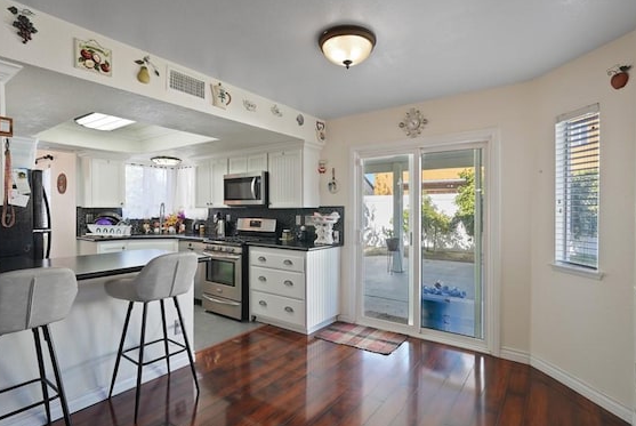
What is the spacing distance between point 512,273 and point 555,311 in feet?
1.41

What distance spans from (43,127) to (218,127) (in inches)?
65.2

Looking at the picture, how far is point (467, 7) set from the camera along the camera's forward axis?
1711 millimetres

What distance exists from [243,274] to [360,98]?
7.76 feet

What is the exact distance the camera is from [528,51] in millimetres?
2207

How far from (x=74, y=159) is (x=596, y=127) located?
20.3ft

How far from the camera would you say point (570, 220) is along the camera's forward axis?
8.05 feet

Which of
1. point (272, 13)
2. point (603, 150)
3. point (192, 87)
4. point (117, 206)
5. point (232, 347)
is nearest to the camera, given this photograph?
point (272, 13)

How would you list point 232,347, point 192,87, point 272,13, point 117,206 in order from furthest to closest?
1. point 117,206
2. point 232,347
3. point 192,87
4. point 272,13

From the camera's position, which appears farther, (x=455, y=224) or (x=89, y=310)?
(x=455, y=224)

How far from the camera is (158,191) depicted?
5.66 m

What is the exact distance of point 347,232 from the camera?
153 inches

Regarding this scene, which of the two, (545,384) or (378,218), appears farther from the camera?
(378,218)

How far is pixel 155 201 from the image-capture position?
5.63 metres

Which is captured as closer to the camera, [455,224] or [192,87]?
[192,87]

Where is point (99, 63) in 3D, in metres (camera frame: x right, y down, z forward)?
(-1.33, -0.92, 2.07)

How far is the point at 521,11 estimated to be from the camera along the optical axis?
1740 mm

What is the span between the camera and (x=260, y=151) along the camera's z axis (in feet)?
14.0

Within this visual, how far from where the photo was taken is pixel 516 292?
112 inches

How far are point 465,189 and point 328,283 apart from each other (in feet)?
5.84

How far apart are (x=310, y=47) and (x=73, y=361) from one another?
2568mm

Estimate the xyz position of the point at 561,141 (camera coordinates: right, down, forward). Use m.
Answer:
(1.90, -0.56, 2.50)

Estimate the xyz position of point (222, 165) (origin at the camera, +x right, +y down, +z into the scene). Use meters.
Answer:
(-1.36, -0.69, 4.79)
